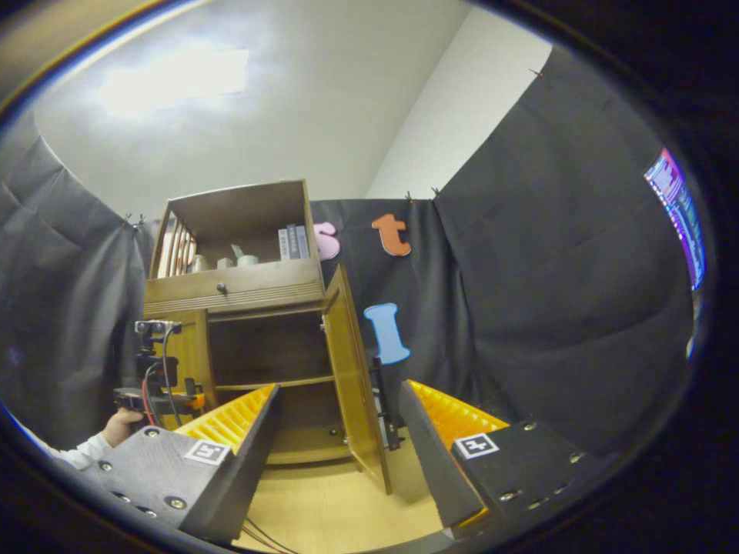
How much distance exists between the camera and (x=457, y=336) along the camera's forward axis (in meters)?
1.055

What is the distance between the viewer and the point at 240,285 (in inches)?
23.36

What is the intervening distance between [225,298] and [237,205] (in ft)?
1.792

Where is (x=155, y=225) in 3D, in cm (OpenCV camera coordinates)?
(-115.6, -34.2, 94.0)

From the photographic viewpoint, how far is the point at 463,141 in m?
1.242

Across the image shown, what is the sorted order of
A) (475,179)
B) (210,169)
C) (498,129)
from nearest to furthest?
(498,129) → (475,179) → (210,169)

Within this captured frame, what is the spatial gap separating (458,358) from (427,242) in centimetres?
68.7

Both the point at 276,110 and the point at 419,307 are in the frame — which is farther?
the point at 276,110

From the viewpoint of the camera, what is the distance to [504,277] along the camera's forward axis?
953 millimetres

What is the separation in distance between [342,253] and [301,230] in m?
0.277

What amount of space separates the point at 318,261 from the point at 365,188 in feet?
7.795

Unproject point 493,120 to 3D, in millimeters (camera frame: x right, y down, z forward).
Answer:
(731, -980, 981)

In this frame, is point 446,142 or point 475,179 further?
point 446,142

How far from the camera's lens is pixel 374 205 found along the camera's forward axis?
4.492ft

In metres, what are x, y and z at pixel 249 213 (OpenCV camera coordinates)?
(-0.518, -0.322, 0.951)

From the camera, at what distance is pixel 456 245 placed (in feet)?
4.129

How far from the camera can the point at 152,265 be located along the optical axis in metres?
0.548

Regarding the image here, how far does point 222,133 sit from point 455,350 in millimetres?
2432

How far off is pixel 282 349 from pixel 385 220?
916 mm

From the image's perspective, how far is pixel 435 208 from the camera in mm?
1441

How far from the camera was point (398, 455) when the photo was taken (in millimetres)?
610

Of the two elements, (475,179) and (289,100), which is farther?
(289,100)

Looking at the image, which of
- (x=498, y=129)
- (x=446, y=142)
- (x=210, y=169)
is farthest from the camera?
(x=210, y=169)
